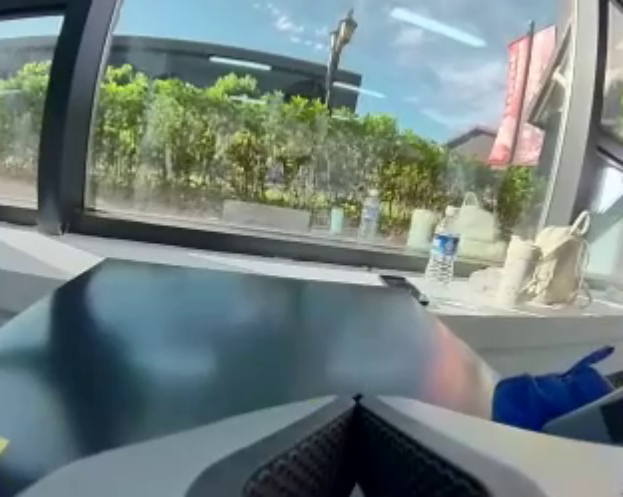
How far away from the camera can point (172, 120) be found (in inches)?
31.56

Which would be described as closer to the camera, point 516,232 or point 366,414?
point 366,414

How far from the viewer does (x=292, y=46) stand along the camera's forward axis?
0.786 metres

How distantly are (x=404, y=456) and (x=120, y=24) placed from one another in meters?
1.109

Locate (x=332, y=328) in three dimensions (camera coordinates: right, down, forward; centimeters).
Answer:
(2.0, 8.1, 29.9)

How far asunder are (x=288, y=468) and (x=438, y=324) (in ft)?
1.017

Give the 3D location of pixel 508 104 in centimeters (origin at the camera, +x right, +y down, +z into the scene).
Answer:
(71.7, -54.6, 91.6)

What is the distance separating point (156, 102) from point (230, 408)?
884 mm

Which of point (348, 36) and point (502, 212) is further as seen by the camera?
point (502, 212)

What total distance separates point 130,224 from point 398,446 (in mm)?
874

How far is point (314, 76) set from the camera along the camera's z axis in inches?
32.22

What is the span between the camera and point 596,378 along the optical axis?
0.125 m

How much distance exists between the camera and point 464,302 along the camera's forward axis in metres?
0.701

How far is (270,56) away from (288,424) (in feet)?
3.056

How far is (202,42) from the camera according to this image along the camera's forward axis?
2.461 feet

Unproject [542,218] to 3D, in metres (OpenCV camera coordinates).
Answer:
(0.955, -0.129, 1.038)

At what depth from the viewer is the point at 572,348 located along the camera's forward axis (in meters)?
0.728

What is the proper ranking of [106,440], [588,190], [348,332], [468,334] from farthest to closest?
[588,190]
[468,334]
[348,332]
[106,440]

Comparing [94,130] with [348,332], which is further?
[94,130]

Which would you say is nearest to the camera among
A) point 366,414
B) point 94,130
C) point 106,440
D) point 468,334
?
point 366,414

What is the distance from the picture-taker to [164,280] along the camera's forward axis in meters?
0.344

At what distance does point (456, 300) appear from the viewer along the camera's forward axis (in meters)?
0.710

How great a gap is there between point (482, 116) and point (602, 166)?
2.689 feet
